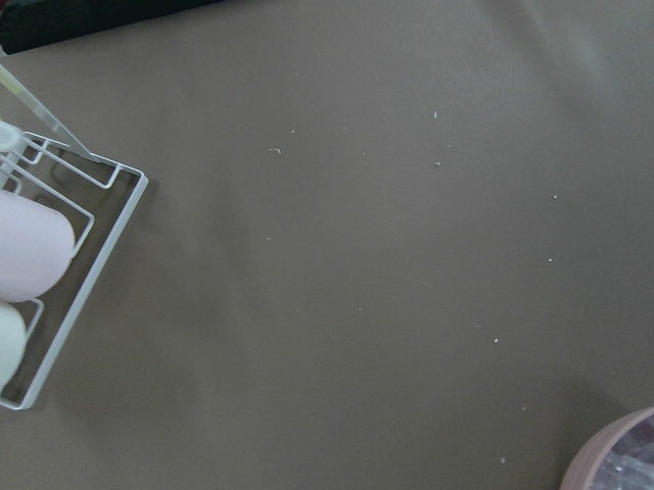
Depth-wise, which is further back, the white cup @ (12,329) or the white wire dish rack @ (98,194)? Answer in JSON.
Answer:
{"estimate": "white wire dish rack"}
